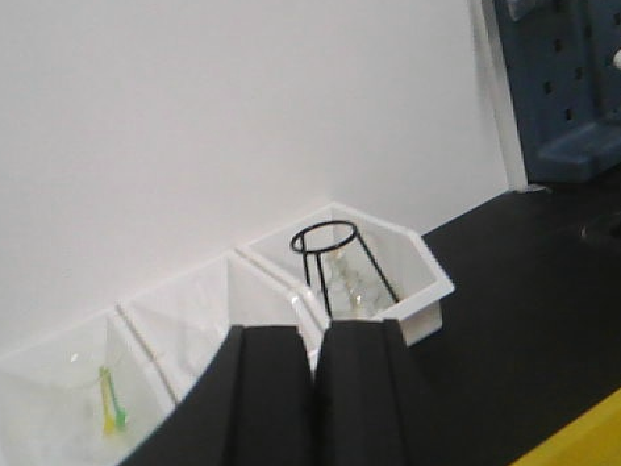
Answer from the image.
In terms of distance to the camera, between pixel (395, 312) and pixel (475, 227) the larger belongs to pixel (475, 227).
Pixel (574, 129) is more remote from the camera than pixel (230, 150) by 23 cm.
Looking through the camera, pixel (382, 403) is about 9 cm away.
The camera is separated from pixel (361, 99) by 88 cm.
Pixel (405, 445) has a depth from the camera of 8 cm.
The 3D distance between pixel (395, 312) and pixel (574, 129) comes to 54 cm.
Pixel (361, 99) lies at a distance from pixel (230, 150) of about 20 cm.
